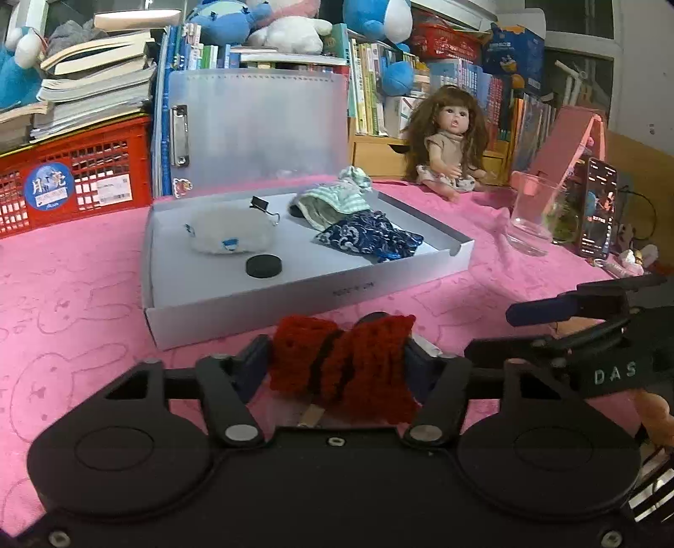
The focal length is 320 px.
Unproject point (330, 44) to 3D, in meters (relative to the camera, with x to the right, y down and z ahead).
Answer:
(-0.011, -0.455, 0.530)

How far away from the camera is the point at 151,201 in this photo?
43.9cm

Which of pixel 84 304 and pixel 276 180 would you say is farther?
pixel 276 180

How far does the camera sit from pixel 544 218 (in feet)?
1.346

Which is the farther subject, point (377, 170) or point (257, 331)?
point (377, 170)

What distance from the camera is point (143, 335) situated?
0.192 metres

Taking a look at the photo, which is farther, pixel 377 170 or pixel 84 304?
pixel 377 170

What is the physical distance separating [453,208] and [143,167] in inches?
20.22

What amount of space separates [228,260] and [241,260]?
0.044 ft

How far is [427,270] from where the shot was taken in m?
0.278

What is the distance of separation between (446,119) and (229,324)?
1.866ft

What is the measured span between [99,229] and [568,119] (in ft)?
2.526

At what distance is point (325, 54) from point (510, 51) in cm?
57.8

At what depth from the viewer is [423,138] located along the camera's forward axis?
589mm

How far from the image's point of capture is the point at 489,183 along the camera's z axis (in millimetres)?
625

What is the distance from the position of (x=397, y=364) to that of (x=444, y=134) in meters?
0.575

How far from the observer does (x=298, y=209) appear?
0.412m

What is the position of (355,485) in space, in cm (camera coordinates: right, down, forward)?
(0.3, 3.9, 4.6)

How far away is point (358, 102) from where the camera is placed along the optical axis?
0.610m

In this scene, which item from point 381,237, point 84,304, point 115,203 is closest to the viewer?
point 84,304

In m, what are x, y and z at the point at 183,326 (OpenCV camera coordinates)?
(-0.097, 0.039, 0.182)

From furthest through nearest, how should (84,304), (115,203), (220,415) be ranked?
(115,203)
(84,304)
(220,415)

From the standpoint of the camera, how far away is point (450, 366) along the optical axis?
94 mm
